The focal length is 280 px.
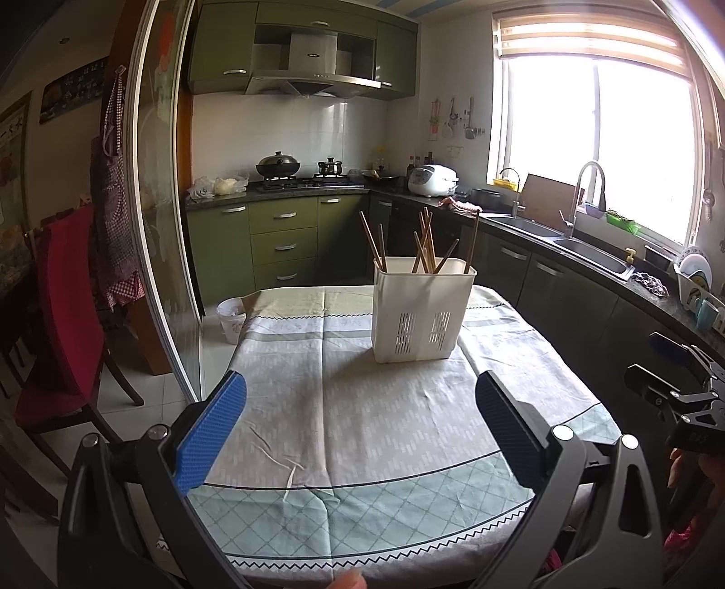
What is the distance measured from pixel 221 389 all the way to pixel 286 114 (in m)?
2.371

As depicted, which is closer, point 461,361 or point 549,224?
point 461,361

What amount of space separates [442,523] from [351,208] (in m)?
1.912

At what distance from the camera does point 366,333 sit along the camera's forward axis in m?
0.506

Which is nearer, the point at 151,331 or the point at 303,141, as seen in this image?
the point at 151,331

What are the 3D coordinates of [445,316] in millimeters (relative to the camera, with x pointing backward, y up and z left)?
(-399, -28, -126)

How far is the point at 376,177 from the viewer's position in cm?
192.9

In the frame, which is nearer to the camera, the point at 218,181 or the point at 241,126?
the point at 218,181

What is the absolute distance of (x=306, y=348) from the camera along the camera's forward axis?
458 millimetres

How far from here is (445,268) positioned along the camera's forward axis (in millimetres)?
423

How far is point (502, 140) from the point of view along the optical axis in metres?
1.504

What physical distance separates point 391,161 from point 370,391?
2.340 metres

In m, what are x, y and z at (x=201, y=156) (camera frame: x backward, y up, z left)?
(-1.682, 1.074, 1.207)

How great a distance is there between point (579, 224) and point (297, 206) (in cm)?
171.3

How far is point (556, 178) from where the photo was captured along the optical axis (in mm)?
1255

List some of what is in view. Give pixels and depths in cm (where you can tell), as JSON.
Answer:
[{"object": "small white bin", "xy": [231, 317], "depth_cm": 146.1}, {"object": "black wok", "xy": [277, 166], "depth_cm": 166.9}, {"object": "sink", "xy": [594, 256]}, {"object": "white box", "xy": [422, 313], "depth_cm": 39.1}, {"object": "bright window", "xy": [598, 136]}, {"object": "white rice cooker", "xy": [433, 180], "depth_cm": 159.4}]

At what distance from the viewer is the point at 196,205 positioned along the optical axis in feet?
4.614

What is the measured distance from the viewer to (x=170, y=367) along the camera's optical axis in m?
1.229
